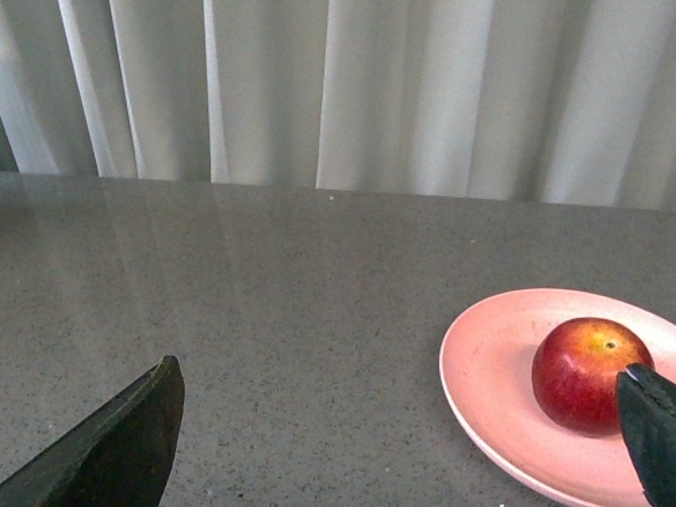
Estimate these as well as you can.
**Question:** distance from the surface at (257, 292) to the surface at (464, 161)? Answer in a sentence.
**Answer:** From the surface at (257, 292) to the surface at (464, 161) it is 13.2 in.

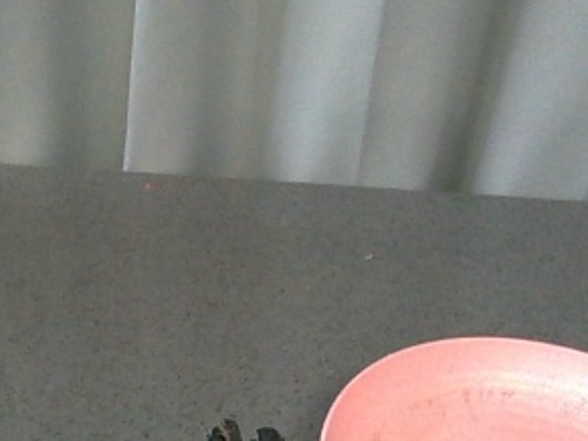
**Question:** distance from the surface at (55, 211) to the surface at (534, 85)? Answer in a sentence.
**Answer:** From the surface at (55, 211) to the surface at (534, 85) it is 15.7 in.

